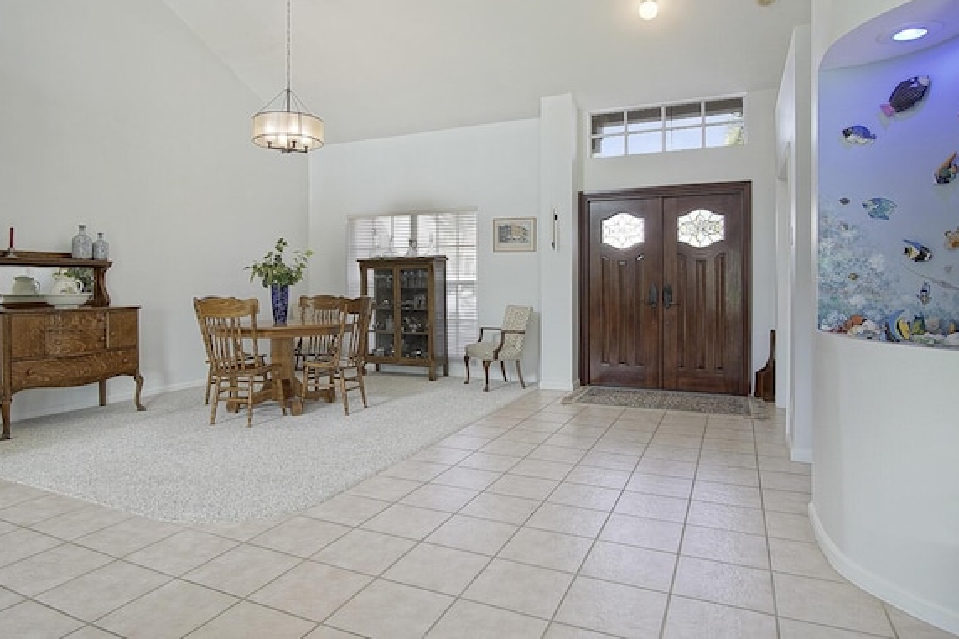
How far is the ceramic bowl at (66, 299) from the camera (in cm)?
495.7
